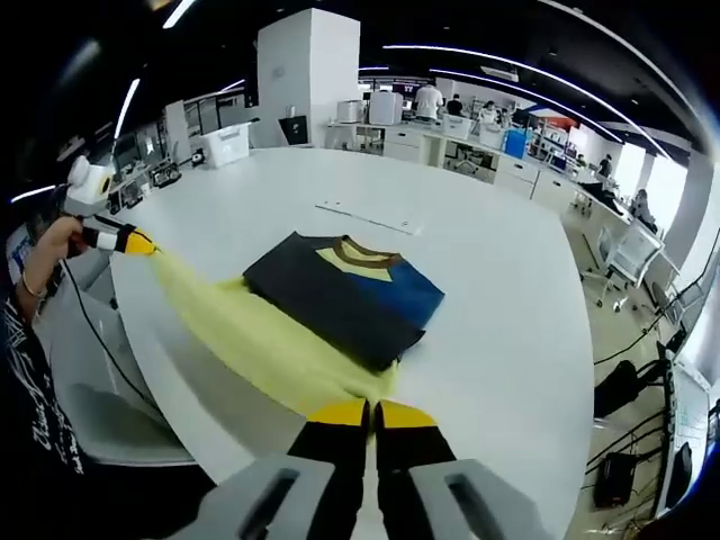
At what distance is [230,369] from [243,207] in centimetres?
53.3

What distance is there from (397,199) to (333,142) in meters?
2.581

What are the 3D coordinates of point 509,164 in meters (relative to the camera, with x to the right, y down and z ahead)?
(1.263, -1.134, 1.657)

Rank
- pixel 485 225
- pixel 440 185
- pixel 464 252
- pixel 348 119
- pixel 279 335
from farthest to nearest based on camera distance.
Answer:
pixel 348 119 → pixel 440 185 → pixel 485 225 → pixel 464 252 → pixel 279 335

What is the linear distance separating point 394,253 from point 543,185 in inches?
83.45

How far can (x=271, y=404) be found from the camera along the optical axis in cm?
24.7

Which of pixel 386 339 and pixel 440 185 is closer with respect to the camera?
pixel 386 339

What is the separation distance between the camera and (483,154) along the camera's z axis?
143.94 inches

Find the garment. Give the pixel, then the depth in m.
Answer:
[343, 295], 0.366 m

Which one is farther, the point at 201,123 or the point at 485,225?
the point at 201,123

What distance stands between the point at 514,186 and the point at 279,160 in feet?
6.467

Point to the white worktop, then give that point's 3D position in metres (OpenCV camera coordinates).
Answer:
[507,305], at (0.247, 0.028, 0.373)

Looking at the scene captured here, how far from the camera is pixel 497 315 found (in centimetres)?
35.6

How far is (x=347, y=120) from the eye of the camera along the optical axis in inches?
85.10

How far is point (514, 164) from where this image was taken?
1.626 meters

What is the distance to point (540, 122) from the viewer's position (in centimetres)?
336.4

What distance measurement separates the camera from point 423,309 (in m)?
0.351

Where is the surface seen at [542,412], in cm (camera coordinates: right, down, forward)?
(24.2, 17.1, 23.3)

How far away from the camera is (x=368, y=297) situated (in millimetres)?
367
